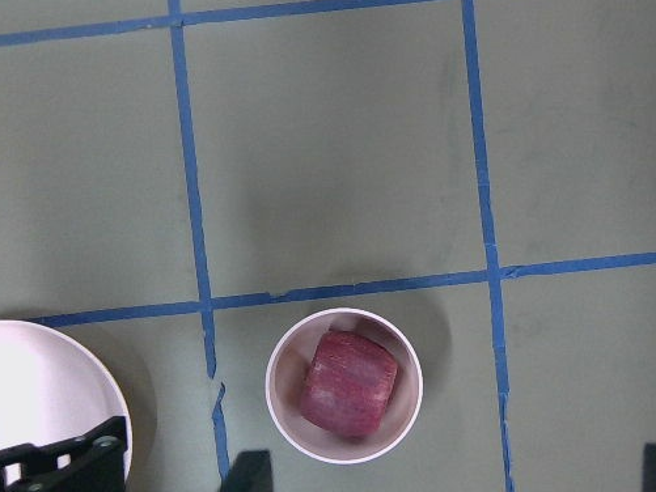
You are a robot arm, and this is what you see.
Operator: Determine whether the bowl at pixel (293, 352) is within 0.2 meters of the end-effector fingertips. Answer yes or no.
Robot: no
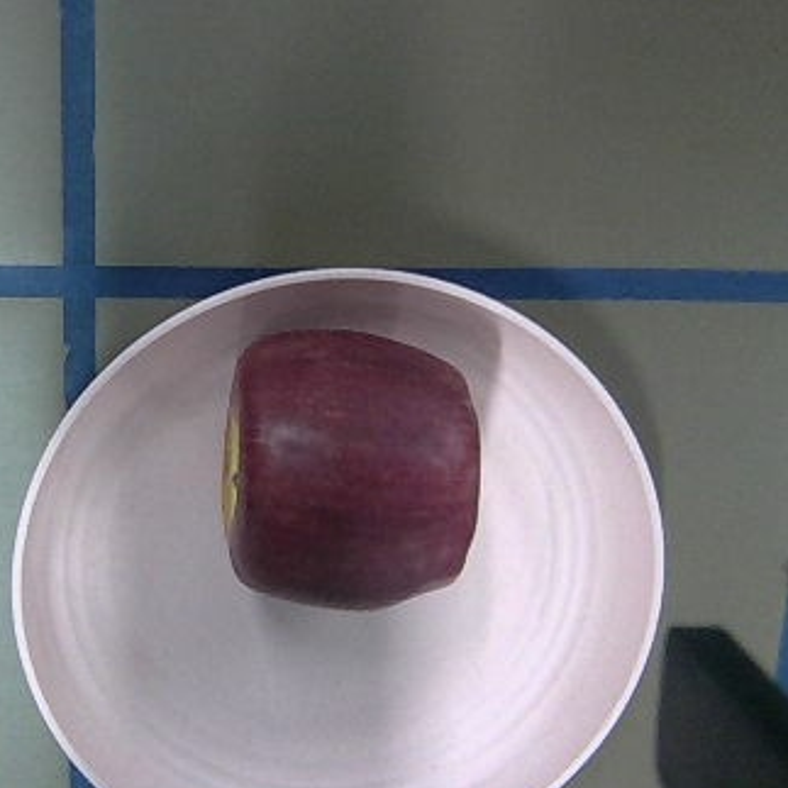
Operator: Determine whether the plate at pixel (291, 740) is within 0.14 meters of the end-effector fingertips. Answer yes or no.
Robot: no
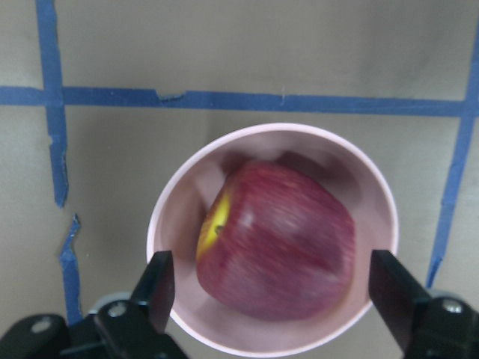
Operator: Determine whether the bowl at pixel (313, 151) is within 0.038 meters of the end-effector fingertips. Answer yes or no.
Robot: no
